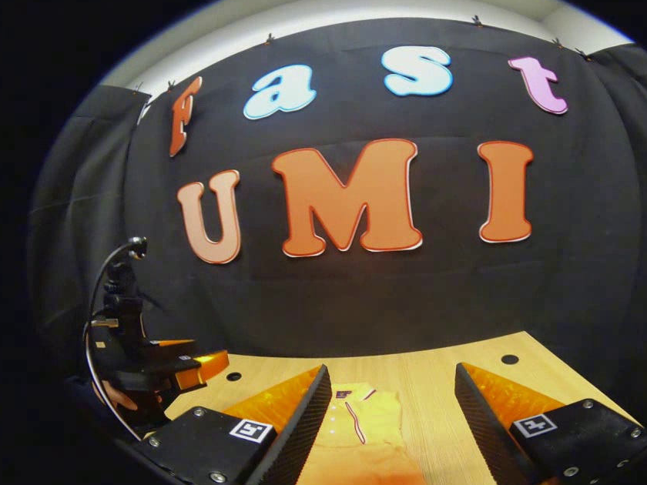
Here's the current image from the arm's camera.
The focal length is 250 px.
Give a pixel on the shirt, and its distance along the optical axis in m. (x=364, y=447), 0.270 m
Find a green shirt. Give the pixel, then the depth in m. I can't tell, because I don't see any green shirt.
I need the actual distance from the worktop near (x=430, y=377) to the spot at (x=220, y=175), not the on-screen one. It's about 0.799 m.
